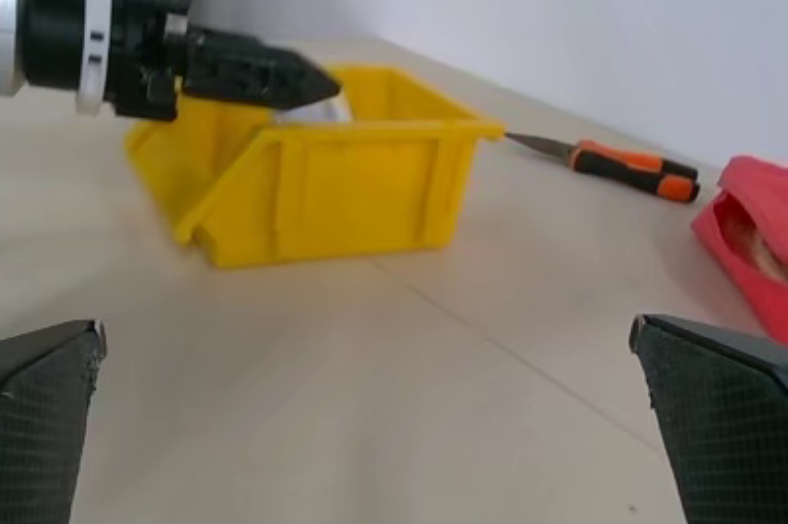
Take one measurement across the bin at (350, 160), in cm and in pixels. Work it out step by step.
Real size ≈ 18.0 cm
Edges: (143, 181), (474, 149)
Apparent size = √((474 − 143)² + (181 − 149)²) = 333 px
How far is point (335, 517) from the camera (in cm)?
26.3
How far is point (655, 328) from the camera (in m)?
0.100
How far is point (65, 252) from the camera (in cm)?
39.6
